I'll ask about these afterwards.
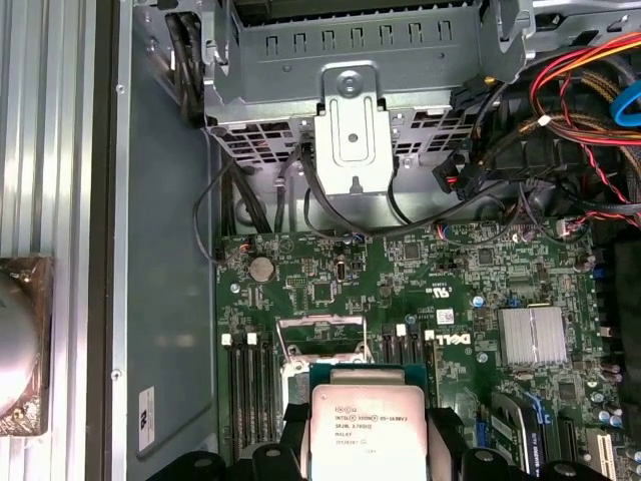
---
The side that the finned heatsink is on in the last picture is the right.
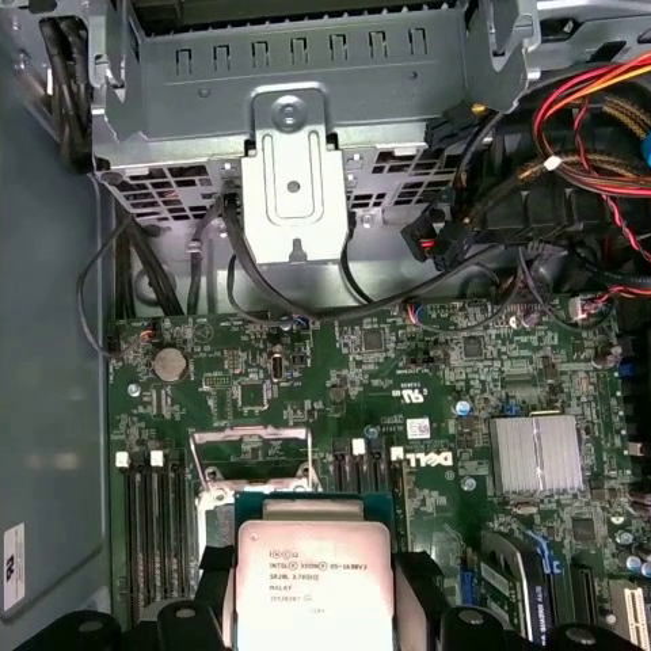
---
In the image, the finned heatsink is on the right.
